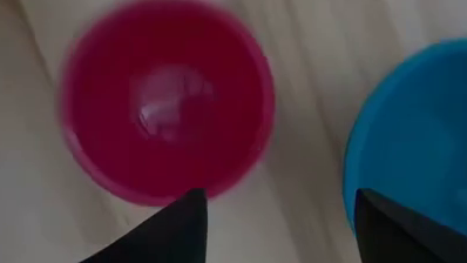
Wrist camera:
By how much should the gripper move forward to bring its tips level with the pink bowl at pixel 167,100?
About 0.149 metres along the axis.
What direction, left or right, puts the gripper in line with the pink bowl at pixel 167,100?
left
